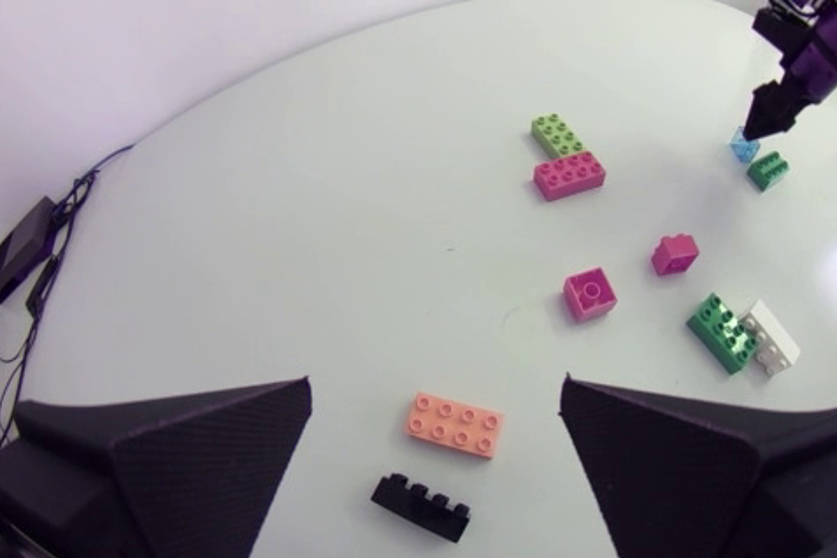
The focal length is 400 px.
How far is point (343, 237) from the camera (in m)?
0.365
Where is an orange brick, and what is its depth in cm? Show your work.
Position in the image: (460, 427)
Edges: (410, 412), (498, 436)
Span in the image = √((498 - 410)² + (436 - 412)²) = 91 px
True span ≈ 6.2 cm
Distance from the camera = focal length · true span / span in the image = 400 · 6.2 / 91 = 27.3 cm
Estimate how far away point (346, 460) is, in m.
0.272
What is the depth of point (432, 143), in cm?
40.8
